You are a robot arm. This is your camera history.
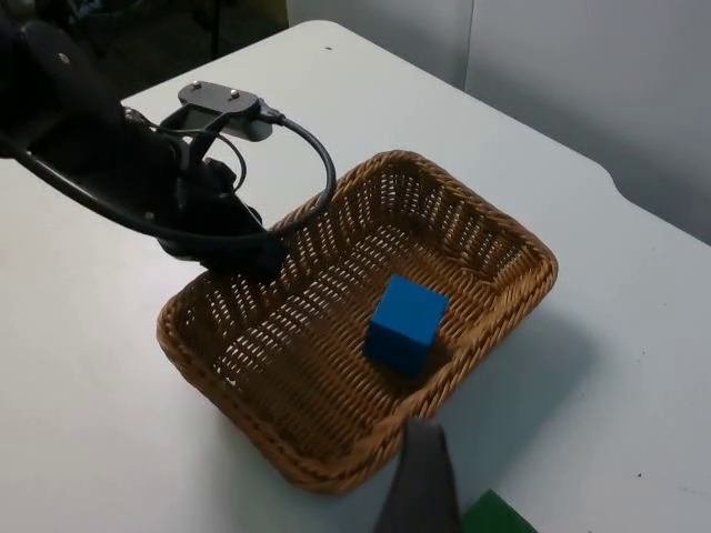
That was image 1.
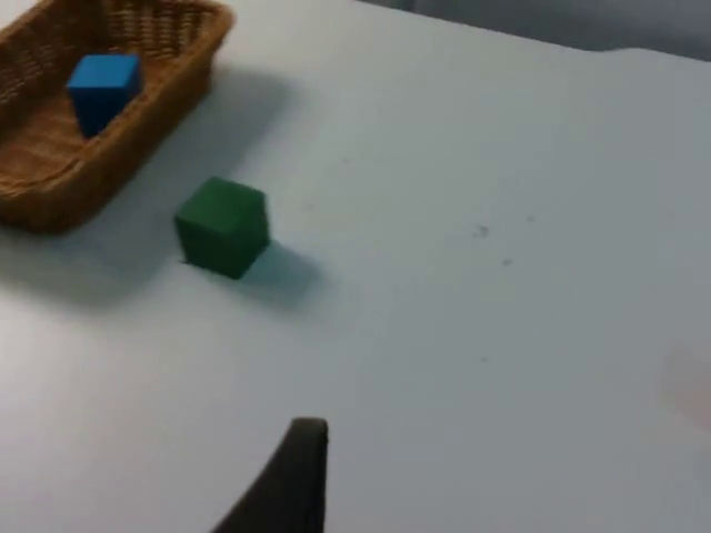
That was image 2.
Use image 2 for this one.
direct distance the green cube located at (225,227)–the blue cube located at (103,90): 0.196 meters
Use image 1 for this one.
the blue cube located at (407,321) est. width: 0.053 meters
